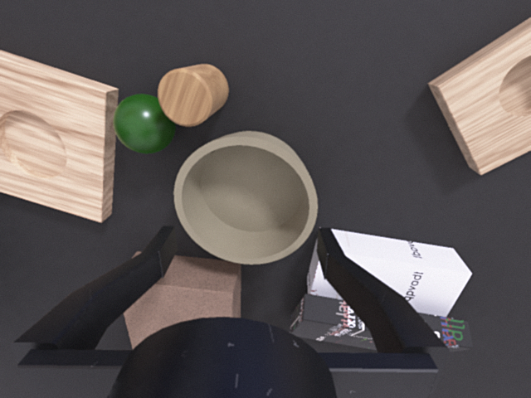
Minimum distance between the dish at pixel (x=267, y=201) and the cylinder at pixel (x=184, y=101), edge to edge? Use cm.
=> 1.2
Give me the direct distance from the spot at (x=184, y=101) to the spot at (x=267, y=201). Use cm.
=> 8.7
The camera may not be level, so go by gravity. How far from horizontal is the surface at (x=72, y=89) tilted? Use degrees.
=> 0
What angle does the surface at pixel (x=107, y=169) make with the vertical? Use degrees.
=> 1
